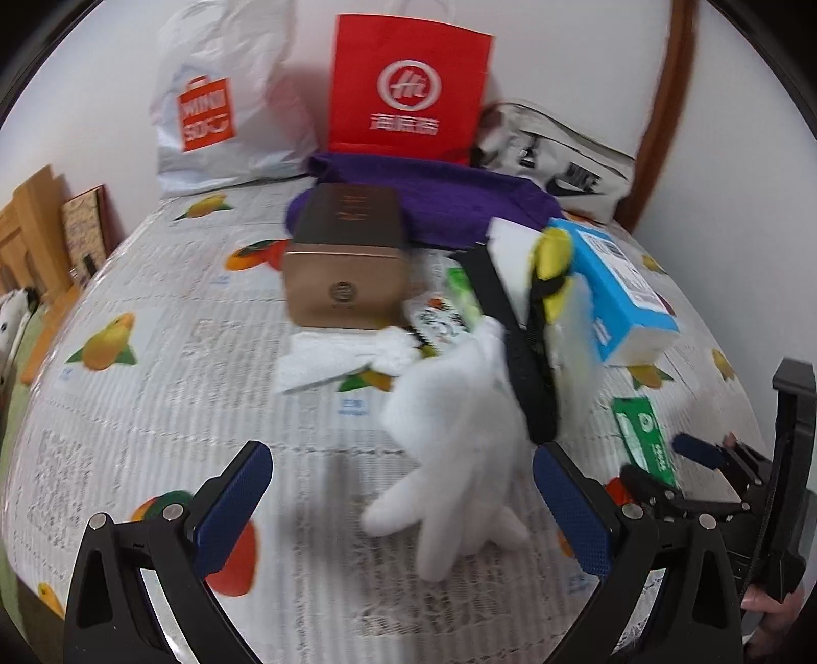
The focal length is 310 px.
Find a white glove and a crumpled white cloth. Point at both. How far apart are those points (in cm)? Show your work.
White glove: pixel (460, 434), depth ≈ 13.3 cm
Crumpled white cloth: pixel (347, 355), depth ≈ 19.6 cm
Gap across the image ≈ 6.9 cm
Depth gap = 19.6 − 13.3 = 6.3 cm
Straight-line distance = √(gap across the image² + depth gap²) = √(6.9² + 6.3²) = 9.3 cm
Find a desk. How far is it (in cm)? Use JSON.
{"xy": [153, 409], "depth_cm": 15.3}
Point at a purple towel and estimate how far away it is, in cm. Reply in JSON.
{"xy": [450, 205], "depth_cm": 38.0}
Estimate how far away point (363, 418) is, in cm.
17.7
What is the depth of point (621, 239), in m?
0.483
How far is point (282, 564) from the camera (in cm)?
11.9
